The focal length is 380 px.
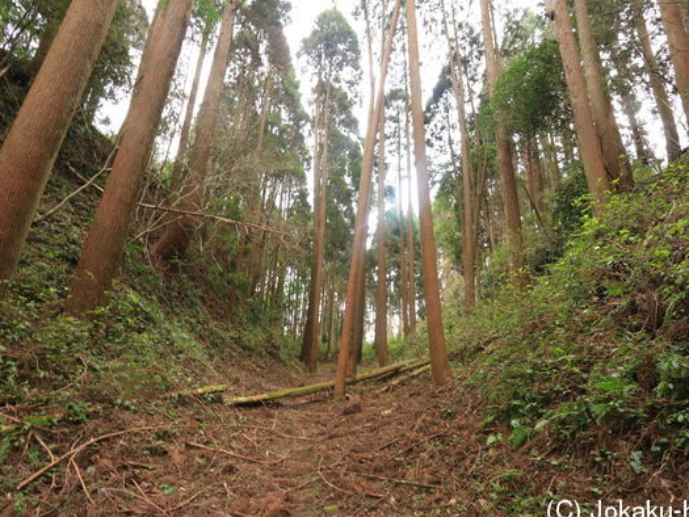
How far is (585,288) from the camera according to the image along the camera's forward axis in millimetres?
4161

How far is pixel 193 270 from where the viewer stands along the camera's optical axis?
11.2 metres

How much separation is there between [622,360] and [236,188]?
30.2 ft

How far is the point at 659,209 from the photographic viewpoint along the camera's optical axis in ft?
14.5

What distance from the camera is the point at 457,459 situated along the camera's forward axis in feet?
11.1

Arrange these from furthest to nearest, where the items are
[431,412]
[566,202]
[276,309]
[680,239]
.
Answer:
[276,309]
[566,202]
[431,412]
[680,239]

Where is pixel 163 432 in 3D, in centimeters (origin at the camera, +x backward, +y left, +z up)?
(-378, 170, -165)

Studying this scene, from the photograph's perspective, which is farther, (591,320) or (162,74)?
(162,74)

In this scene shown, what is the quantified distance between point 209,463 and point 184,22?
240 inches

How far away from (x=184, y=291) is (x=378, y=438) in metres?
7.02

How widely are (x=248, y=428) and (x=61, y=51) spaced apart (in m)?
4.82

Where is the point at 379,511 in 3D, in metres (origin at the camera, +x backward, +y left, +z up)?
(-2.93, -0.28, -1.94)

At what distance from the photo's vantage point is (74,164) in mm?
8769

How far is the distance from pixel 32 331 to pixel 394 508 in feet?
12.0

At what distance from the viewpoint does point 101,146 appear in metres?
10.1

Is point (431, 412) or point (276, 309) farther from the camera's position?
point (276, 309)

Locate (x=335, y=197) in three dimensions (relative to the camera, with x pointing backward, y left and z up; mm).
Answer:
(-22436, 465, 3546)

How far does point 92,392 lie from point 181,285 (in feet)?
21.9

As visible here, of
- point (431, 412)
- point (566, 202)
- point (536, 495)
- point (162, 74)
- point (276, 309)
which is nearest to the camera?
point (536, 495)

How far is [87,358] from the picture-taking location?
408 cm

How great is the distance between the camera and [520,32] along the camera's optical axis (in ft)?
46.0

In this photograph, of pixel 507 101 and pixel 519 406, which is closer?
pixel 519 406

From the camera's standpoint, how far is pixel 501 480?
2738 mm
